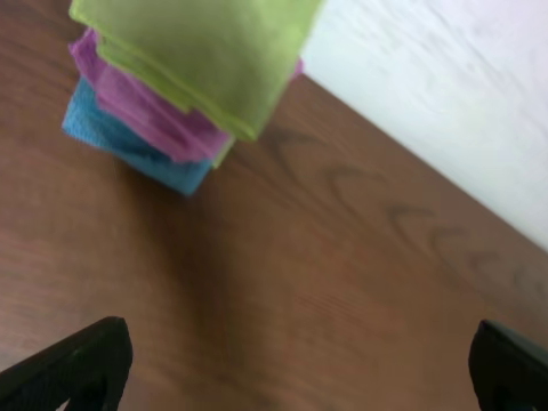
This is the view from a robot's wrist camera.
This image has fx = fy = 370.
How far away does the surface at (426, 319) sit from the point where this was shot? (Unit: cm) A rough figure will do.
I'd estimate 49 cm.
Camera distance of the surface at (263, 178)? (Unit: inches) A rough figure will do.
It's about 15 in away.
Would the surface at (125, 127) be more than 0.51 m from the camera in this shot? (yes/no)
No.
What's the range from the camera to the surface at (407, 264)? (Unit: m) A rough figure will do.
It's roughly 0.49 m from the lens.
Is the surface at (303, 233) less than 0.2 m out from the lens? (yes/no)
No.
